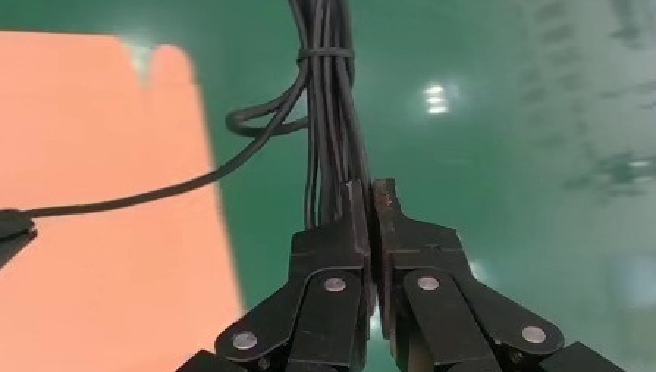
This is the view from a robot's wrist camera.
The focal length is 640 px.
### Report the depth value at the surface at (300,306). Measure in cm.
11.2 centimetres

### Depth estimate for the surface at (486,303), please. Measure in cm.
11.0 centimetres

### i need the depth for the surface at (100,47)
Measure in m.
0.593 metres

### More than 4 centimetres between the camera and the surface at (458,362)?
yes

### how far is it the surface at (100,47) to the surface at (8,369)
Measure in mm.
295 millimetres

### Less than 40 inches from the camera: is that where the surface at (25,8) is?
yes

